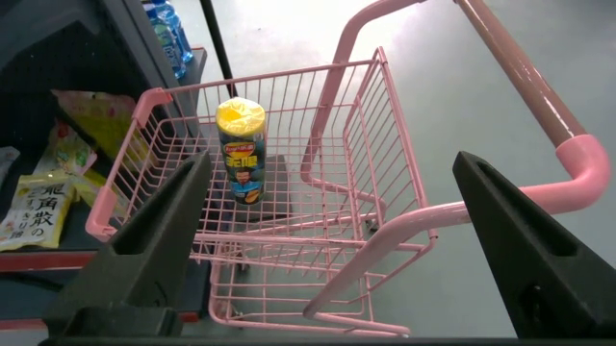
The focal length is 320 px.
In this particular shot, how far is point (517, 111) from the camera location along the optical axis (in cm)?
153.4

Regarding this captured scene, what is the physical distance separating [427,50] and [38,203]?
6.341 feet

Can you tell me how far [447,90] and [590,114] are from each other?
0.662m

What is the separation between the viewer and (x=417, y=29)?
200.4 centimetres

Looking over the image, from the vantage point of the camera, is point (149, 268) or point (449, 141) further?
point (449, 141)

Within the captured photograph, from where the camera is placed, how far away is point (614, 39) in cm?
184.7

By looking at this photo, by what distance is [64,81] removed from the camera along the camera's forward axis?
2.034 feet

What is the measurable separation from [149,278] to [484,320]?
1175 mm

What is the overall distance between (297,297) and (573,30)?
7.562 feet

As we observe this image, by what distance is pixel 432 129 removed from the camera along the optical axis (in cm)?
150.1

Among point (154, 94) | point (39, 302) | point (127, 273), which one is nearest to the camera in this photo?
point (127, 273)

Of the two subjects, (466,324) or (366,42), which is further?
(366,42)

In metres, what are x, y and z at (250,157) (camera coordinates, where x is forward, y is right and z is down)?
(0.471, -0.080, -0.024)

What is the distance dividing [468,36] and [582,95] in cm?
69.7

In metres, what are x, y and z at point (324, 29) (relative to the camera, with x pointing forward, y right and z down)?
(2.025, 0.131, -0.925)

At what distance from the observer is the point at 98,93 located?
605 millimetres

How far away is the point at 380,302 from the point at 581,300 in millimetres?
1075

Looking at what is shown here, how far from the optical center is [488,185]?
9.8cm

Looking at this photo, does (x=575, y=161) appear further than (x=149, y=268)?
Yes

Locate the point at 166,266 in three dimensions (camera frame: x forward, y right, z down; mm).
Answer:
(84, -36, 25)

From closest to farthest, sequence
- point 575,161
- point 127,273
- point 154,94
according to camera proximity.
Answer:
point 127,273, point 575,161, point 154,94

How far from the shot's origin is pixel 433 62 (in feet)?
5.889

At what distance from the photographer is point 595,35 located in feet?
6.175
